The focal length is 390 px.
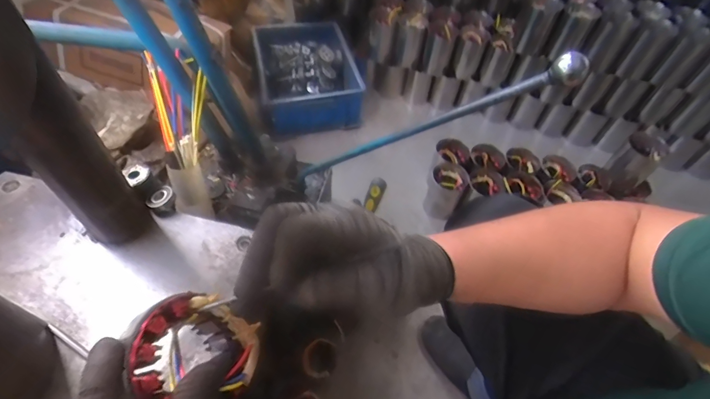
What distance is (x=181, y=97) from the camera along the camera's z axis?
52.5cm

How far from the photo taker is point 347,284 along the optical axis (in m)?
0.25

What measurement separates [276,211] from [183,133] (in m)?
0.35

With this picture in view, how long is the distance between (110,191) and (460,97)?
111.3 centimetres

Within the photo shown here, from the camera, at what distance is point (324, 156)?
50.52 inches

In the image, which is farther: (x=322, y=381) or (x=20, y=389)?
(x=322, y=381)

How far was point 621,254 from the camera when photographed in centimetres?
36.0

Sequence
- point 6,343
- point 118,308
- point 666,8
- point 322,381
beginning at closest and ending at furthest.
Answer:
point 6,343
point 118,308
point 322,381
point 666,8

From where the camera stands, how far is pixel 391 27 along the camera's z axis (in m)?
1.21

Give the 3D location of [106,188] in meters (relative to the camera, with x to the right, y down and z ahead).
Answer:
(-0.265, -0.012, 0.416)

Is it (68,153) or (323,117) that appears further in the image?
(323,117)

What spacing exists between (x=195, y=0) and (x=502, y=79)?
91.9 cm

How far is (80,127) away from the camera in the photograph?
14.47 inches

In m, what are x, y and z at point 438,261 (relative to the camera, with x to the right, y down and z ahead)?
(0.065, 0.048, 0.302)

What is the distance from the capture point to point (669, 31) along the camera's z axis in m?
1.04

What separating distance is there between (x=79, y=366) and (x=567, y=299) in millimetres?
480

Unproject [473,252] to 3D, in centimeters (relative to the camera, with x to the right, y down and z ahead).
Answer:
(10.1, 4.5, 33.1)

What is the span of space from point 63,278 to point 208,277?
158mm

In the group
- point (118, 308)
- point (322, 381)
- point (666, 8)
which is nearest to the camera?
point (118, 308)

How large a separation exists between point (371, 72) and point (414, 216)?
548 millimetres

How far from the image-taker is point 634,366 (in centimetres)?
39.9

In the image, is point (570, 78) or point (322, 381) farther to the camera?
point (322, 381)

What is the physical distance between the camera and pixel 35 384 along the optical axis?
1.181 feet
